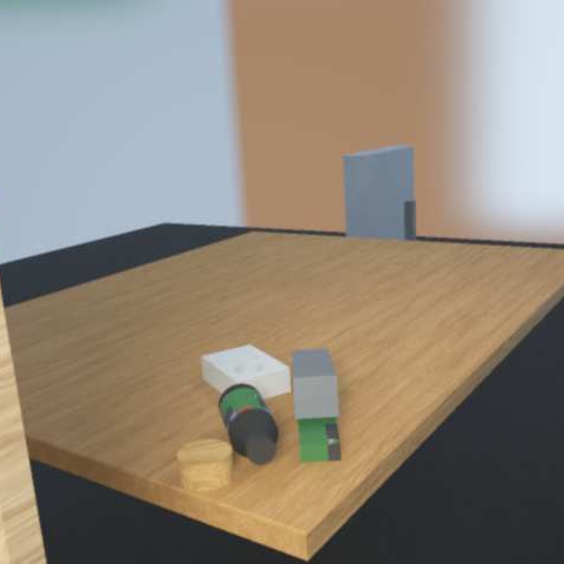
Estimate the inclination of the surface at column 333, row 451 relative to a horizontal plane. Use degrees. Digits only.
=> 90
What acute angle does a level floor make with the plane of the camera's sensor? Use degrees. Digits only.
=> 76
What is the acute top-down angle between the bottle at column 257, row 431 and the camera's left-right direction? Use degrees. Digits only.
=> 77
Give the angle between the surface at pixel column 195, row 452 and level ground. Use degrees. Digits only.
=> 0
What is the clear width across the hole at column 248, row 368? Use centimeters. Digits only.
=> 3.8
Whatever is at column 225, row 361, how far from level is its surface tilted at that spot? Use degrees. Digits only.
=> 0
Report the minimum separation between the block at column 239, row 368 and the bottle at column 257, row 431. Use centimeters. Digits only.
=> 5.4
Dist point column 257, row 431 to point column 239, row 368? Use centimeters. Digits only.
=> 21.6
